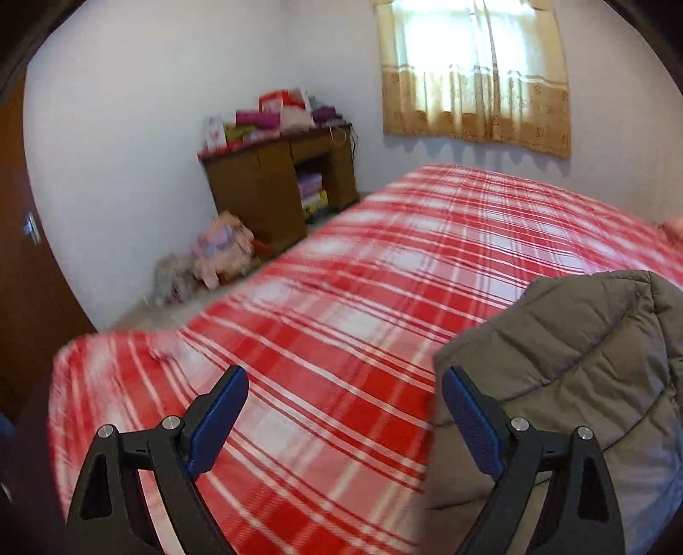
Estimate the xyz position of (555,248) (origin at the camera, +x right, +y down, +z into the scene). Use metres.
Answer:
(0.468, -0.102, 0.440)

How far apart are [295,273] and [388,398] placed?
27.7cm

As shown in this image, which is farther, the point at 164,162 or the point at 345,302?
the point at 164,162

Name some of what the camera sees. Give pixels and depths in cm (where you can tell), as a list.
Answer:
- red plaid bed (363,299): 37.5 cm
- grey quilted puffer jacket (589,353)

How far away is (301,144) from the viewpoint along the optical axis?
1.587 m

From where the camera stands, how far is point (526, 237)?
0.487 metres

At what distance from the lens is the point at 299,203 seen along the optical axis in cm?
173.1

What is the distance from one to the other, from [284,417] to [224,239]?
151.8 cm

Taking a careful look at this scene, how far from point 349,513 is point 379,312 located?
0.251 meters

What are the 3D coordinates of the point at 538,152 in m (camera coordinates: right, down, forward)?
(1.470, -1.073, 1.360)

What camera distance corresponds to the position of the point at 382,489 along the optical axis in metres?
0.178

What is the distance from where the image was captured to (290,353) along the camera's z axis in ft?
1.019

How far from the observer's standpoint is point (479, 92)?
1285mm

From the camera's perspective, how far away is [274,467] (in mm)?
200

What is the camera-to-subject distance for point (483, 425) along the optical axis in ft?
0.228

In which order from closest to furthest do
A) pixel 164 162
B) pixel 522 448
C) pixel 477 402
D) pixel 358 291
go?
1. pixel 522 448
2. pixel 477 402
3. pixel 358 291
4. pixel 164 162

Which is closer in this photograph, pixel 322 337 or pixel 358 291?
pixel 322 337

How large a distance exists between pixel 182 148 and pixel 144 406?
5.950 ft
